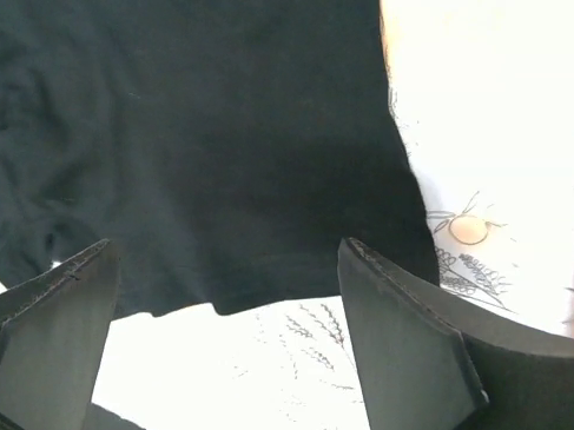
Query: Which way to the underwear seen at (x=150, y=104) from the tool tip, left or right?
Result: left
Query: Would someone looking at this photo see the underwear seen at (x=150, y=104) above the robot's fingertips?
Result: yes
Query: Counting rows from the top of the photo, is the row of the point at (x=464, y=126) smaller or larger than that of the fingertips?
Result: smaller
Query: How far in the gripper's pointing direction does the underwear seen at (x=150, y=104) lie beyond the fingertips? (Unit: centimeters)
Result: 7.9
